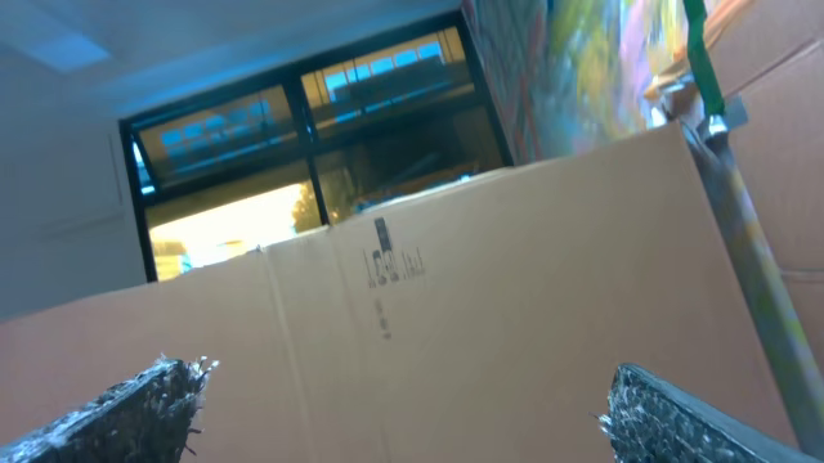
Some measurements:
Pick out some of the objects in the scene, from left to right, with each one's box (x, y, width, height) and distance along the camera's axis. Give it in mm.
brown cardboard box: [0, 126, 794, 337], 765 mm
black framed window: [121, 12, 390, 268], 2949 mm
colorful painting: [464, 0, 222, 163], 1369 mm
green strap: [684, 0, 41, 117], 740 mm
brown cardboard box: [709, 0, 115, 95], 601 mm
brown cardboard box: [730, 42, 94, 228], 636 mm

